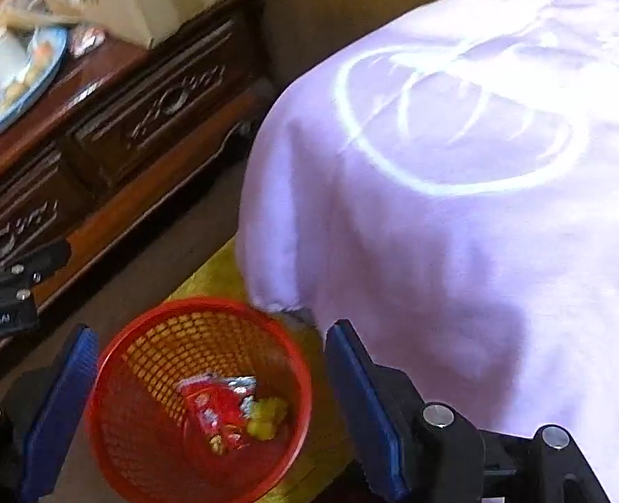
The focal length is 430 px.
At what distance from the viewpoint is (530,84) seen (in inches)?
9.18

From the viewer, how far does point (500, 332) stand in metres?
0.18

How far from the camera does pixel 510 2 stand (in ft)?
0.94

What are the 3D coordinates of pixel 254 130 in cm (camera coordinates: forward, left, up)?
(82.1, 10.4, 24.0)

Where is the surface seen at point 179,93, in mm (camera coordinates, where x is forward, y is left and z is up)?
(624, 200, 252)

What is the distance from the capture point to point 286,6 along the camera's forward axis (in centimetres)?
63.7

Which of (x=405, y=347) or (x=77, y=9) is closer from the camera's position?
(x=405, y=347)

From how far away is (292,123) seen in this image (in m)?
0.28

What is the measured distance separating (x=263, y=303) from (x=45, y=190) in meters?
0.40

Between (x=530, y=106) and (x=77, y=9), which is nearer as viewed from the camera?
(x=530, y=106)

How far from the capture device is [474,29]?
0.27 metres

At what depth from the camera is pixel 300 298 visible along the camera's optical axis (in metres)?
0.35

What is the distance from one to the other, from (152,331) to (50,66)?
413 mm

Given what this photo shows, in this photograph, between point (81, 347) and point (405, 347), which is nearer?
point (81, 347)

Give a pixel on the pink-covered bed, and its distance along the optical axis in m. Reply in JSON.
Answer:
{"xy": [525, 207], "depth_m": 0.198}

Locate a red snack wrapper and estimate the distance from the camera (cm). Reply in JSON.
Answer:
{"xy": [212, 409], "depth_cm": 49.2}

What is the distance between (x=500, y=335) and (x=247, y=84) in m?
0.68

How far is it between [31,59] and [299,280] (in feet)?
1.99

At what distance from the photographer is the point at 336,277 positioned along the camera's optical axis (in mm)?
296
